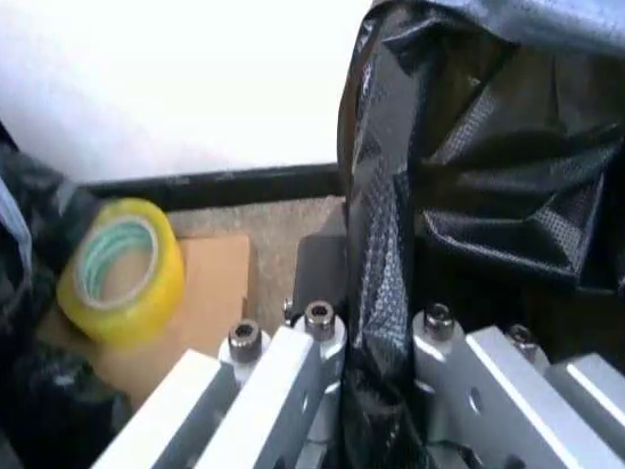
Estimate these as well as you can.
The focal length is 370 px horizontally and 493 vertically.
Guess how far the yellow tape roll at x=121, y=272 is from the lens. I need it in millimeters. 420
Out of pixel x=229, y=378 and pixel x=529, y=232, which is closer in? pixel x=229, y=378
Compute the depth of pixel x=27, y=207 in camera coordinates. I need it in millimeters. 411
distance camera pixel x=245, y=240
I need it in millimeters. 460
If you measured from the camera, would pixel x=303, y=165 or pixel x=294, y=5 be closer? pixel x=294, y=5
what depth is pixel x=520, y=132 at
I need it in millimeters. 114
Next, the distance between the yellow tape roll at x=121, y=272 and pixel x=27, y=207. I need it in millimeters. 112
